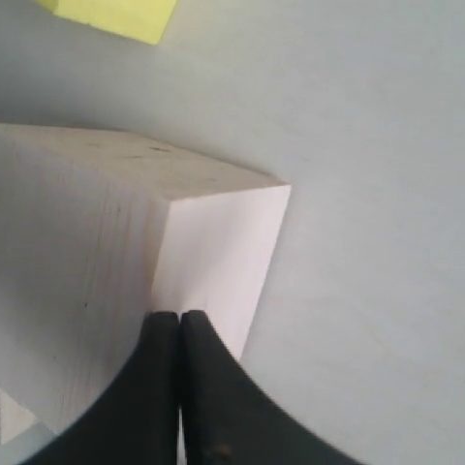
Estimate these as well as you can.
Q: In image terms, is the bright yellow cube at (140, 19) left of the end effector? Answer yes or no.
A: yes
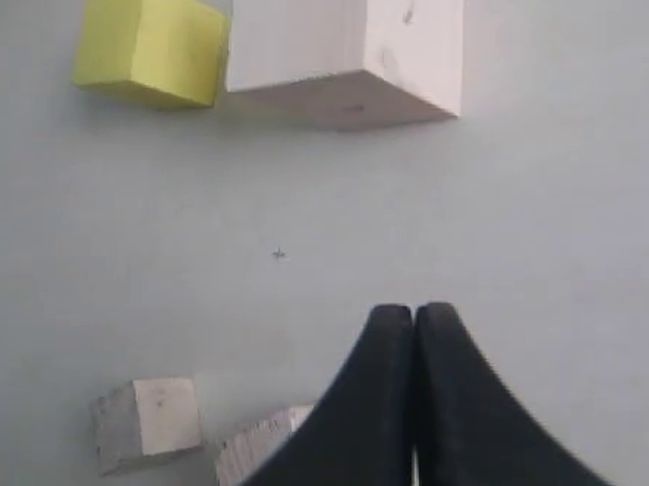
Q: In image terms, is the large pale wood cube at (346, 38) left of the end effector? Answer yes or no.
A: yes
